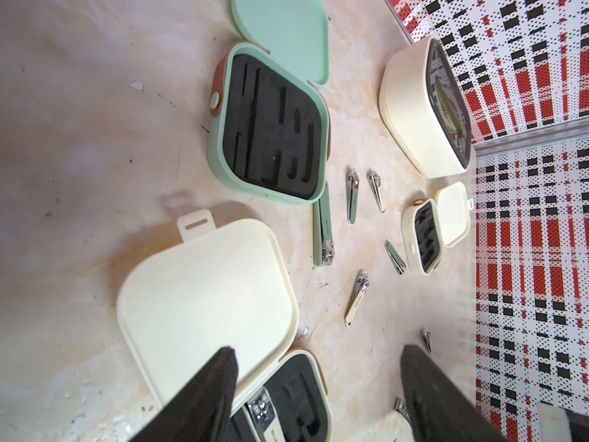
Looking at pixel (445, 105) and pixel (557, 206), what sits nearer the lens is pixel (445, 105).
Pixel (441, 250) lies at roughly 0.431 meters from the camera.
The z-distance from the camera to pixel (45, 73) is 0.137 meters.
